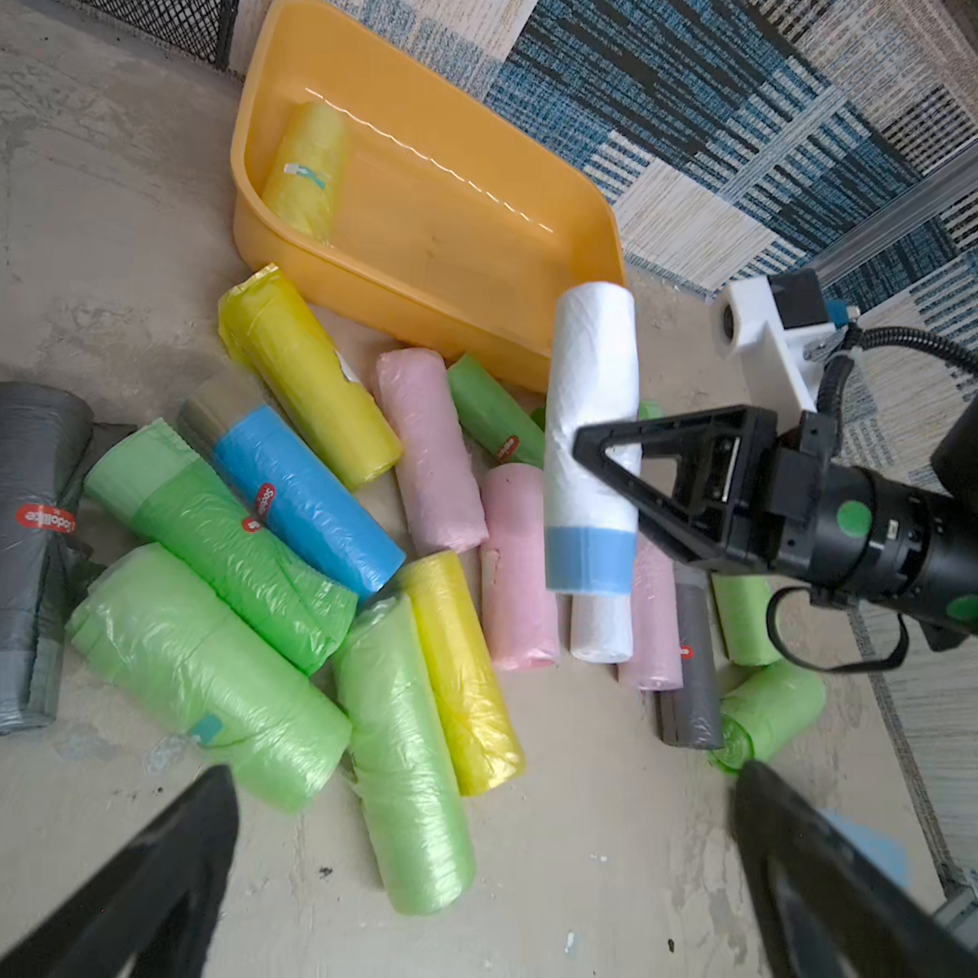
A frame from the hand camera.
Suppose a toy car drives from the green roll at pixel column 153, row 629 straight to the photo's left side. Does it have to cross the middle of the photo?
No
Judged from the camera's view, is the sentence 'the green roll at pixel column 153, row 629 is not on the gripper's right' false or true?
True
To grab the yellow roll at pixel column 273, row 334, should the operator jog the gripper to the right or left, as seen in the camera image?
Left
